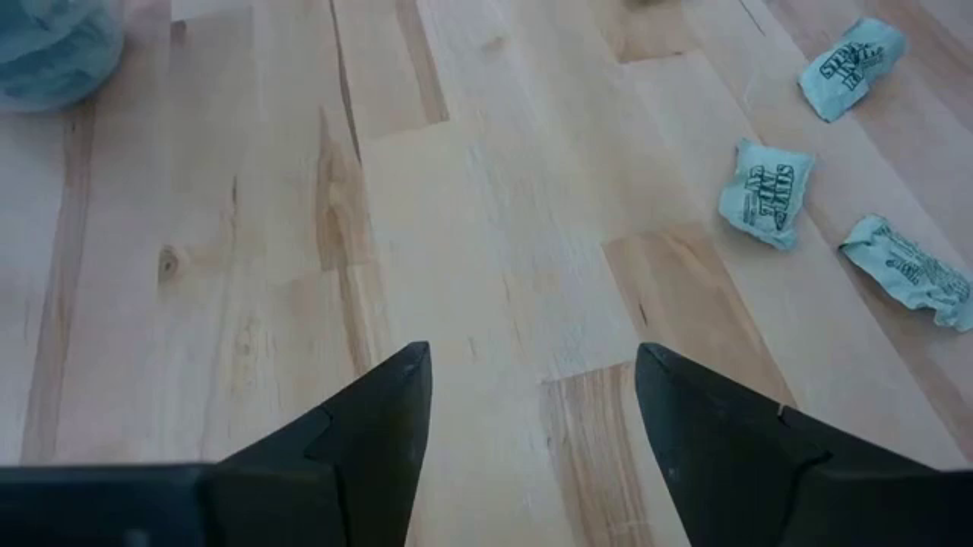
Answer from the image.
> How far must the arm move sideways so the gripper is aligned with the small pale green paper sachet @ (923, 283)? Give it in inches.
right 5.8 in
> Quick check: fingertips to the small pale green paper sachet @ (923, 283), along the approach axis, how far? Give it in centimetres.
approx. 7.0 cm
